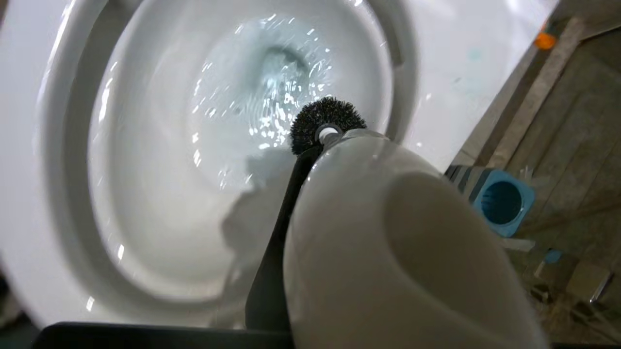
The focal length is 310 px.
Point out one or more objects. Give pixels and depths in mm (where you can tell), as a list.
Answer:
- blue brush holder [500,201]: 586 mm
- blue water [272,77]

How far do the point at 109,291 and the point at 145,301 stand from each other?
0.035m

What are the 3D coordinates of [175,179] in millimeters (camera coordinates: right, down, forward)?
(-165, 6, 380)

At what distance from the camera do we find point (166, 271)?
0.335 meters

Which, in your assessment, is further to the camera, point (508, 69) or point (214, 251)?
point (214, 251)

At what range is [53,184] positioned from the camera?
255 millimetres

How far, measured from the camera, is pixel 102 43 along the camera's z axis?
27.6cm

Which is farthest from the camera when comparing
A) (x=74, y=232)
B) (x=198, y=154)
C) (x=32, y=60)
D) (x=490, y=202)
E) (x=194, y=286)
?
(x=490, y=202)

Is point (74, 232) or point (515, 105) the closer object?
point (74, 232)

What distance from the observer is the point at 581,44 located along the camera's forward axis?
67.8 cm

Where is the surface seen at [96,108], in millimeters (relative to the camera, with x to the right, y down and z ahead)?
(-204, -63, 294)

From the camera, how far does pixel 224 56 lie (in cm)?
38.7

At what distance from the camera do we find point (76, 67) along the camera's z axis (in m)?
0.258

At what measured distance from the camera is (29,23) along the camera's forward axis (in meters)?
0.232

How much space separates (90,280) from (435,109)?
336 millimetres

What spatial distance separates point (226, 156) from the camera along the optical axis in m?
0.416

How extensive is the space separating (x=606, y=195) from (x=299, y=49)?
82.7cm

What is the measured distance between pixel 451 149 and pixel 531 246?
0.395 metres
